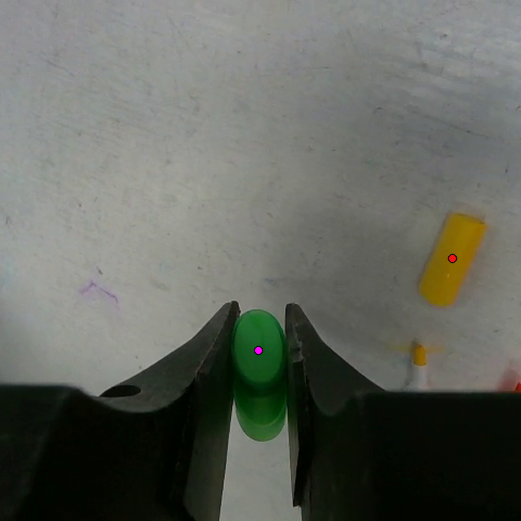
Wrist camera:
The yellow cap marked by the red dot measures 1.3 centimetres across.
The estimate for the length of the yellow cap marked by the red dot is 3.4 centimetres.
